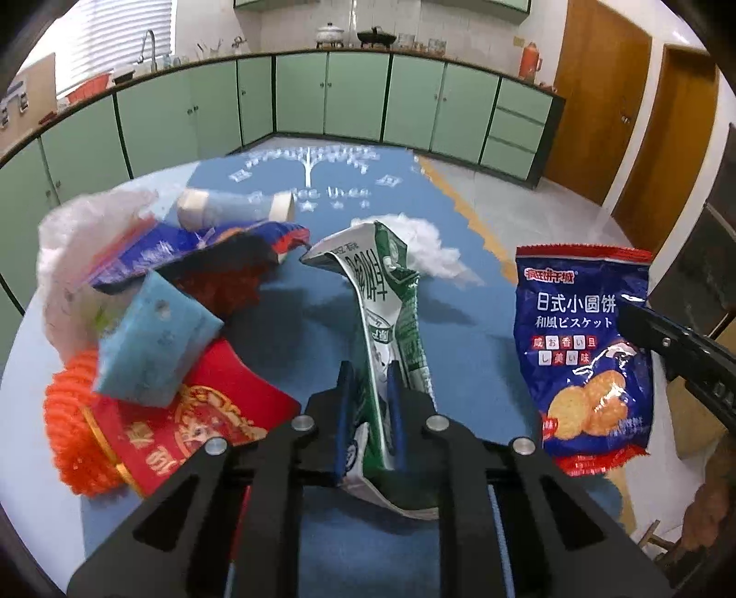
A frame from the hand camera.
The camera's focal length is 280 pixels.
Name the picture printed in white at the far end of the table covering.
A tree
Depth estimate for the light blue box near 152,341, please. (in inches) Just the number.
2.7
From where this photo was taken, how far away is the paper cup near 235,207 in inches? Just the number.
6.1
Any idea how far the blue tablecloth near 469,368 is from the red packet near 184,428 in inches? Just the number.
6.0
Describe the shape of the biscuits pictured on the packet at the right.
The pictured biscuits are round.
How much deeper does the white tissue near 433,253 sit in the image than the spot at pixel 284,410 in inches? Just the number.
3.0
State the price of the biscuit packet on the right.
Can't tell from the photo
